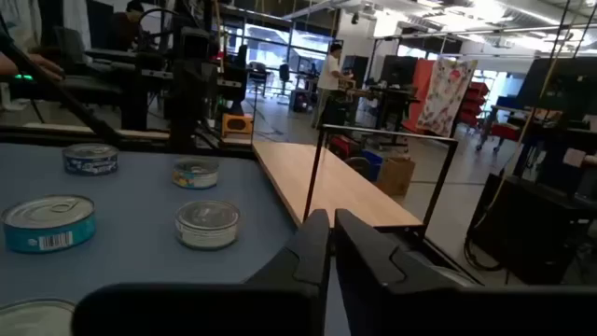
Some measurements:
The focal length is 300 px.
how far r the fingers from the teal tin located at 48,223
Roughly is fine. 14 inches
